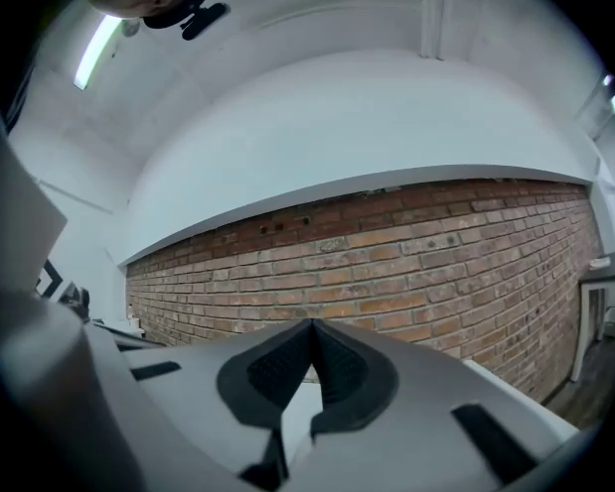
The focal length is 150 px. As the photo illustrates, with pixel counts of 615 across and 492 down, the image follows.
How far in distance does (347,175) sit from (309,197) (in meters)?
0.161

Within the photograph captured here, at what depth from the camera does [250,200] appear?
0.531 meters

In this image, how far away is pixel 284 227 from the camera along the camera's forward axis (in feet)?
2.065

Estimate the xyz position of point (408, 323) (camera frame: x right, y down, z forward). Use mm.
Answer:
(338, 262, 409)

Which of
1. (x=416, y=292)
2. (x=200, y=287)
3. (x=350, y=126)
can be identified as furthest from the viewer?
(x=200, y=287)

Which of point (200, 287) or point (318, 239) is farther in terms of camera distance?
point (200, 287)

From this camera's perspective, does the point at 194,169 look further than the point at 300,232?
Yes

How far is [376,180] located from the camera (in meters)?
0.452

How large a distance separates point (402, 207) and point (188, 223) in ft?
3.154

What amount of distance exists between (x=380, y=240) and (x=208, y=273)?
830 millimetres

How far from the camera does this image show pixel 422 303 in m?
0.411

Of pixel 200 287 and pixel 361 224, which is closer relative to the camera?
pixel 361 224

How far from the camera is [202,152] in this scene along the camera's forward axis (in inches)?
30.83

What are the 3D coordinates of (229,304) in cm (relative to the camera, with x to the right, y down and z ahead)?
(-36.5, 26.8, 62.9)

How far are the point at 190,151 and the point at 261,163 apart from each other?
2.792 feet

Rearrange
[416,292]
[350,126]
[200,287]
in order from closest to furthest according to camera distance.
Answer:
[416,292], [350,126], [200,287]

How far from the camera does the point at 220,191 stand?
0.603m

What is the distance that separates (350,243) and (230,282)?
0.556 m

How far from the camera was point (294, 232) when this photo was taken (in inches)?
24.02

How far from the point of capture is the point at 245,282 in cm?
62.6

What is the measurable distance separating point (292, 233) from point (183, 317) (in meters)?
0.853

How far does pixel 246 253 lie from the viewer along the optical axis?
659 millimetres

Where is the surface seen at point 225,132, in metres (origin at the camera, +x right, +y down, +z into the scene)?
(-0.531, -0.725, 0.760)
